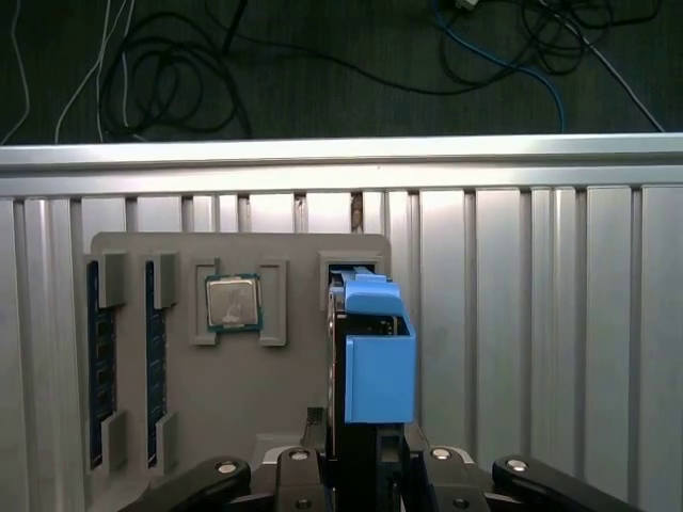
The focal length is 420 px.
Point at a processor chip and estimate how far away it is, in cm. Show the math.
Position in the image: (233, 301)
Endpoints: (232, 275), (234, 330)
Size in pixels = √((234 − 232)² + (330 − 275)²) = 55 px
True size ≈ 3.6 cm
Distance = focal length × true size ÷ size in pixels = 420 × 3.6 ÷ 55 = 27.5 cm
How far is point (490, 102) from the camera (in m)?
1.117
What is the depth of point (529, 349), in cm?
30.3
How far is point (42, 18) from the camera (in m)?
1.137
